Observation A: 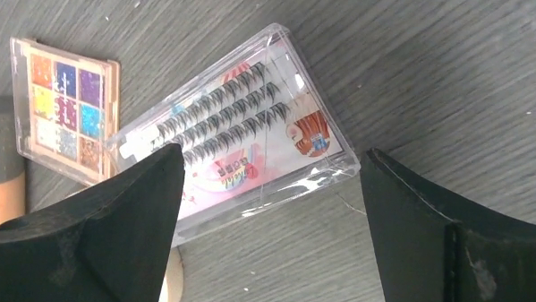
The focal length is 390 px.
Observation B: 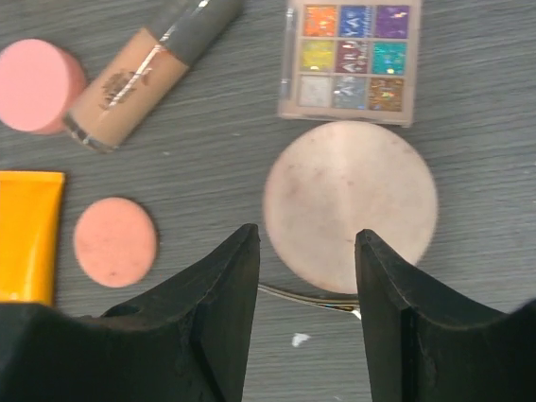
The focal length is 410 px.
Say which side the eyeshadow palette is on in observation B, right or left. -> right
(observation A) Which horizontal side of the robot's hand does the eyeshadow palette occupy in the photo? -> left
